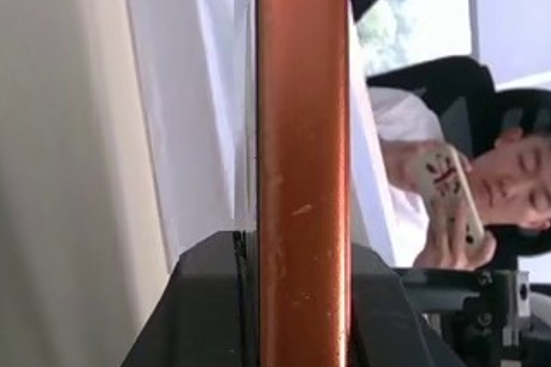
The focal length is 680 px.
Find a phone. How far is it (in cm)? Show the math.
Pixel: (438, 173)
Edge pixels: (428, 210), (468, 190)
Apparent size = sqrt((468 - 428)**2 + (210 - 190)**2) = 45 px
True size ~ 6.1 cm
Depth = focal length * true size / apparent size = 680 * 6.1 / 45 = 92.2 cm
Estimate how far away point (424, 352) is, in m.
0.068
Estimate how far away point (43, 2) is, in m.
0.162
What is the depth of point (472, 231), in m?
0.902
